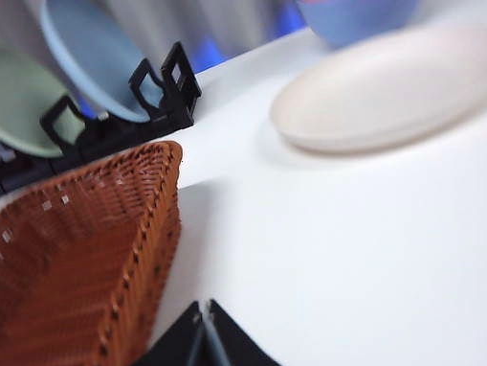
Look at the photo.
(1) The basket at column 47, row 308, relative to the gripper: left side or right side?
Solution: left
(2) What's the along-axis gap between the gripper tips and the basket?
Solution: about 20.0cm
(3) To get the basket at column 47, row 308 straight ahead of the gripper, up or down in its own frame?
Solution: down
